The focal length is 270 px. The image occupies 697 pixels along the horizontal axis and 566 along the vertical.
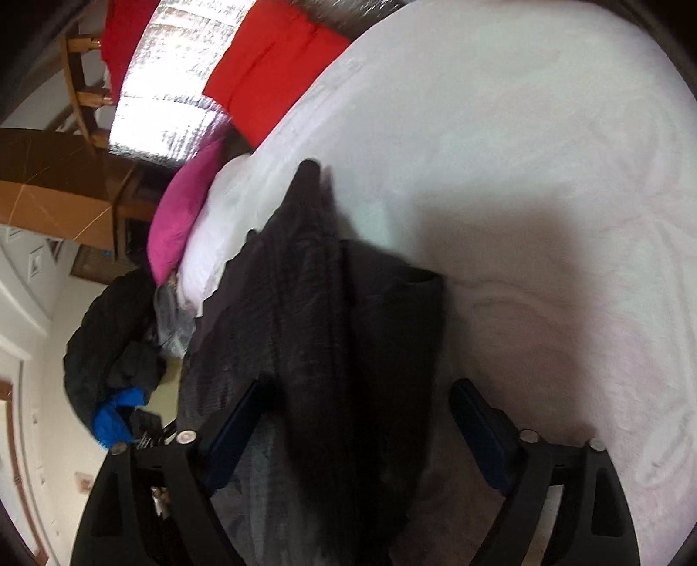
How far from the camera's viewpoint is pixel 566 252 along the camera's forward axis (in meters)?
0.075

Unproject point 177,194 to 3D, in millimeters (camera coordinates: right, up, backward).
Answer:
(-443, 283, -529)

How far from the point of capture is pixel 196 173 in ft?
1.831

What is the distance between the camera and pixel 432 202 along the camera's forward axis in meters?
0.129

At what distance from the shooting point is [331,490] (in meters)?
0.080

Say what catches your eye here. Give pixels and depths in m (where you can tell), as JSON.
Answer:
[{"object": "pillow", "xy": [183, 213], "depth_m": 0.503}, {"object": "bed", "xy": [545, 174], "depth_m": 0.082}, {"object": "garment", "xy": [323, 314]}]

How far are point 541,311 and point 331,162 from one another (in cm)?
21.2

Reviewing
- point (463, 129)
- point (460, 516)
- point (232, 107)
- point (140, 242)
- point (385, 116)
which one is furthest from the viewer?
point (140, 242)

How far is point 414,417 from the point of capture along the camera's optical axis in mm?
98

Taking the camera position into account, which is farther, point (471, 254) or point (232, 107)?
point (232, 107)

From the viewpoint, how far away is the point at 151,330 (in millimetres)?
733

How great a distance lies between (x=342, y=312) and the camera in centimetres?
11.2

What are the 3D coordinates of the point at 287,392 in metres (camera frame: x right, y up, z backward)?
(-0.026, -0.035, -0.102)

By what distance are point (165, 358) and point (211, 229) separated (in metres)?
0.518

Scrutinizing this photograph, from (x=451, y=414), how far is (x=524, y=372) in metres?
0.036

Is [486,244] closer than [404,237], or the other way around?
[486,244]

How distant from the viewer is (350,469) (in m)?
0.085

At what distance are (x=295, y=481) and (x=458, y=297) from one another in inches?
4.01
